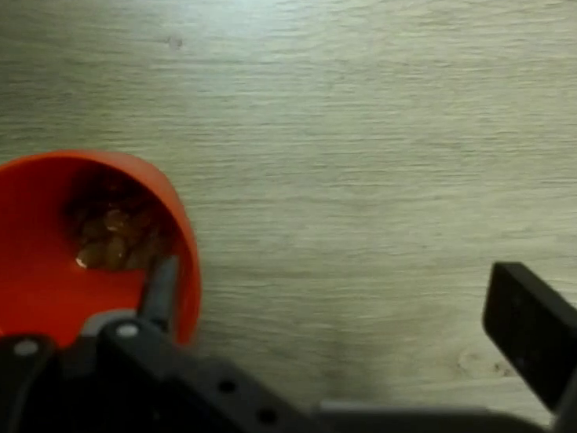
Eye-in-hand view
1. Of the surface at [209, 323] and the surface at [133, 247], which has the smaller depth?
The surface at [133, 247].
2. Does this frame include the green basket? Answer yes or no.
No.
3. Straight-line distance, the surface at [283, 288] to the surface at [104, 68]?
14.8 centimeters.
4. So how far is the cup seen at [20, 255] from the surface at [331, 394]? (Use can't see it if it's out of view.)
19.2 centimeters.
